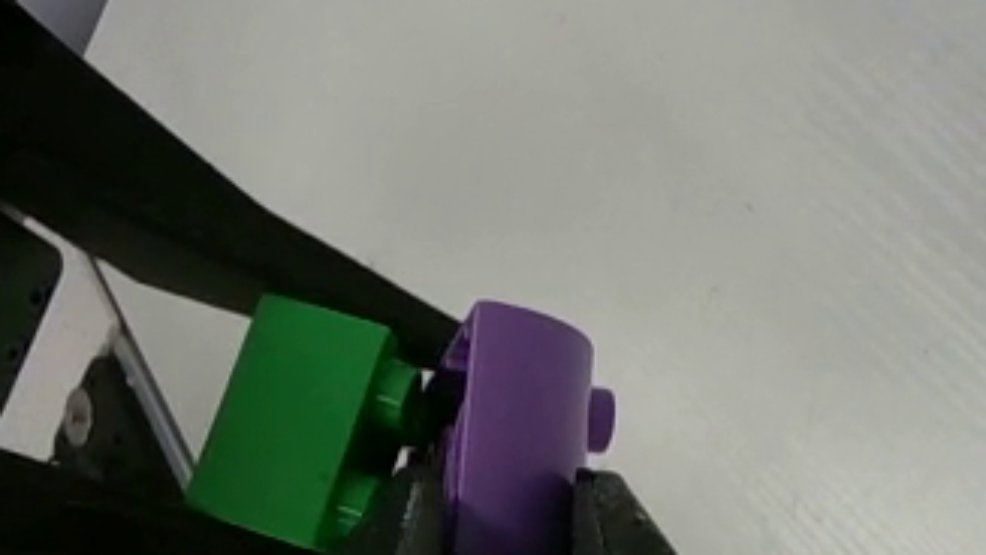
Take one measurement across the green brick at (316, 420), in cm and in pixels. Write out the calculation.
True span ~ 3.1 cm
Opposite edges: (272, 536), (355, 319)
Span in the image = sqrt((355 - 272)**2 + (536 - 319)**2) = 232 px
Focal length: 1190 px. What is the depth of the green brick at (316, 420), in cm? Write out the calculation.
Distance = focal length * true span / span in the image = 1190 * 3.1 / 232 = 15.9 cm
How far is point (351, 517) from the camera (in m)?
0.157
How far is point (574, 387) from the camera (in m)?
0.147
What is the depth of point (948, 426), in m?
0.302
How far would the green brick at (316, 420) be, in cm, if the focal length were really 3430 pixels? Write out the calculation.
Distance = focal length * true span / span in the image = 3430 * 3.1 / 232 = 45.8 cm
